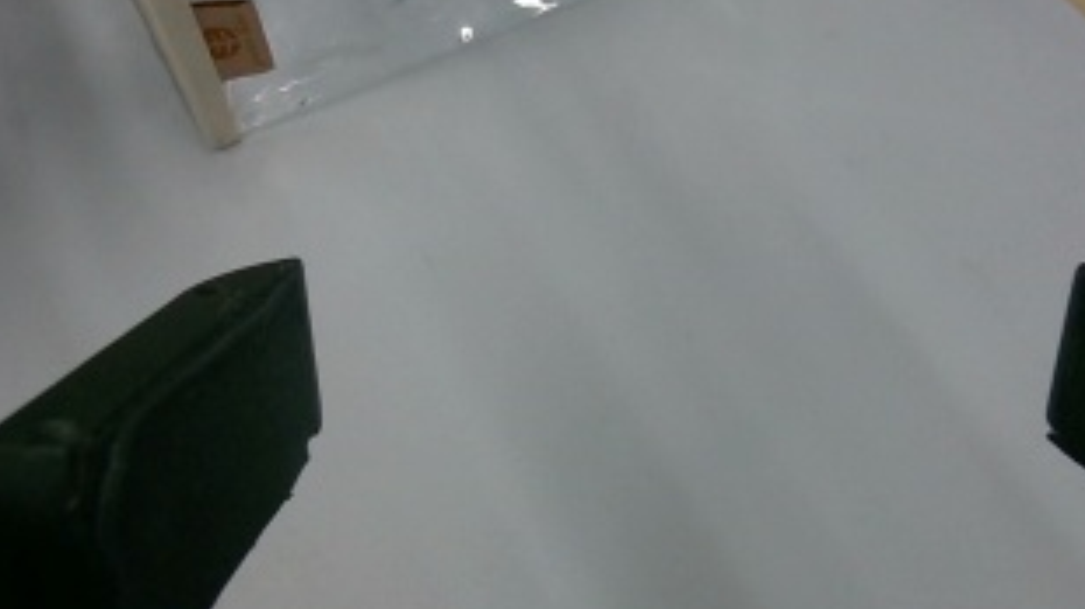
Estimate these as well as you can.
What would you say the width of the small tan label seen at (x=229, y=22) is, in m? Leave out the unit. 0.017
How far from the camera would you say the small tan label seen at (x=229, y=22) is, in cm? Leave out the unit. 23.6
